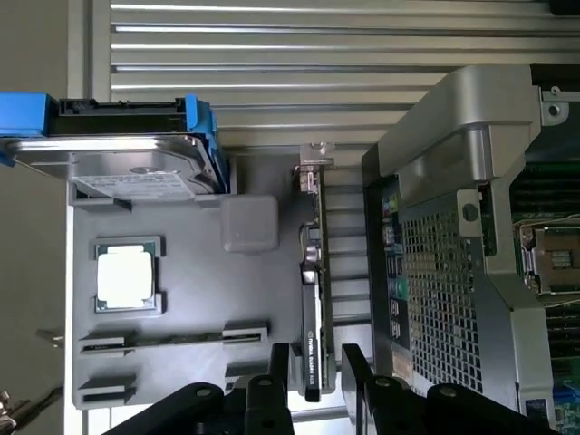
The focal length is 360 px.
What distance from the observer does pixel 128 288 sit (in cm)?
28.4

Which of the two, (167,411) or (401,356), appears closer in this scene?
(167,411)

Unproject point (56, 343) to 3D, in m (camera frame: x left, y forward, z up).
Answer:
(0.695, 1.054, -0.363)

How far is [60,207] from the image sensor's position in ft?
3.63

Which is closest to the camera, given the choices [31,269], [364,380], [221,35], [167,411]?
[167,411]

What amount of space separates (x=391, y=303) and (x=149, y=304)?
20.1 centimetres

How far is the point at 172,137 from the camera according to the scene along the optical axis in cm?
17.0

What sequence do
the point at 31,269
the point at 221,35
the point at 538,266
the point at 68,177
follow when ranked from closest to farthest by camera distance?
the point at 68,177 < the point at 538,266 < the point at 221,35 < the point at 31,269

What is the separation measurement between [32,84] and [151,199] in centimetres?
117.8

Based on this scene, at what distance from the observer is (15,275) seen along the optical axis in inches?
42.36

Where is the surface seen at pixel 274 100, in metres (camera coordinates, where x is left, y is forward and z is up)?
(0.014, 0.338, 0.116)

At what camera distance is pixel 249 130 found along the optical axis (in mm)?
333

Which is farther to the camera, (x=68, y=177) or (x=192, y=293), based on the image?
(x=192, y=293)

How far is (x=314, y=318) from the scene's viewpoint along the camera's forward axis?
23.6cm

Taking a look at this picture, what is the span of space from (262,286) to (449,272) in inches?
6.20

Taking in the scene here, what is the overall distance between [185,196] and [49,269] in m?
1.05

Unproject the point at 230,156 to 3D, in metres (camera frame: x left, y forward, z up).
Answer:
(0.046, 0.282, 0.052)

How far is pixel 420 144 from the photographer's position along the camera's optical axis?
0.695ft

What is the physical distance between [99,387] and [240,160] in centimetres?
21.4

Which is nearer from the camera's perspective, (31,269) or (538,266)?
(538,266)

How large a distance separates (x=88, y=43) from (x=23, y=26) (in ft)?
3.81

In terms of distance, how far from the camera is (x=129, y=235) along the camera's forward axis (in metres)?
0.30

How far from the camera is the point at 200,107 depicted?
0.547 ft
